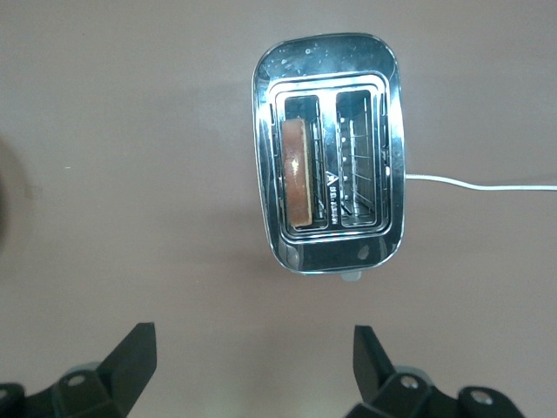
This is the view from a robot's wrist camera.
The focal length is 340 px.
What lateral offset do the fingertips have to make up to be aligned with the slice at [296, 174]? A rough figure will do. Answer in a sentence.
My estimate is 0.03m right.
Determine if the end effector, advanced 0.2m along its pointing direction, would still be short of the slice at [296, 174]. (yes/no)
No.
